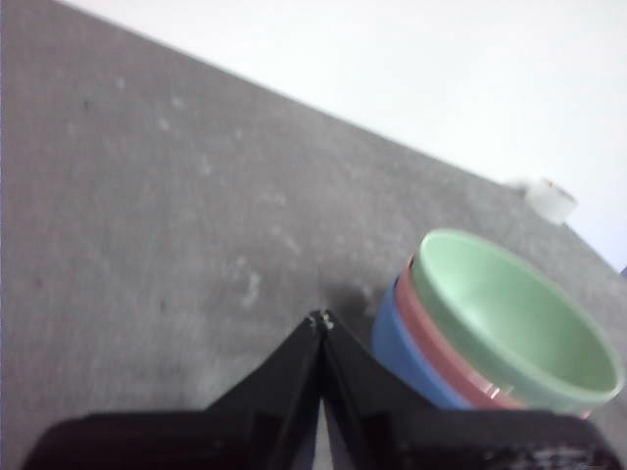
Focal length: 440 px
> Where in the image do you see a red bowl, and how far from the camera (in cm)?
[435, 344], 25.1 cm
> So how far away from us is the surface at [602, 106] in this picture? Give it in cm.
101.2
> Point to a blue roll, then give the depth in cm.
not in view
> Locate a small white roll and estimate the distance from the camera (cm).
[549, 199], 105.2 cm
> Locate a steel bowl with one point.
steel bowl not visible
